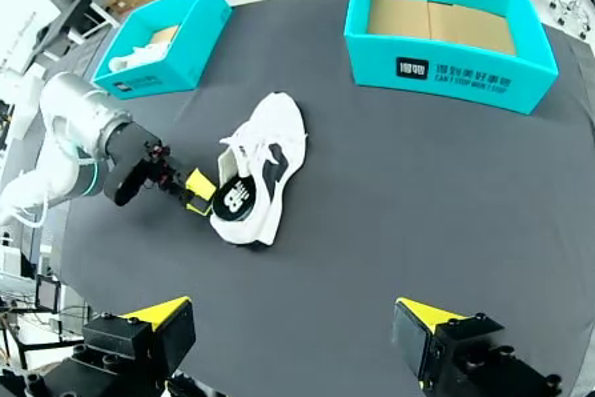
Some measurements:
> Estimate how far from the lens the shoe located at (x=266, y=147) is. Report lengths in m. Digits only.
0.446
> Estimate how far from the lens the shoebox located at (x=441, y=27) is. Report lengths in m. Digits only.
0.474
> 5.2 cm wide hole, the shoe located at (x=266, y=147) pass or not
no
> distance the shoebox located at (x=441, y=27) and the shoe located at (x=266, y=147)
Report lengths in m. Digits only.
0.478
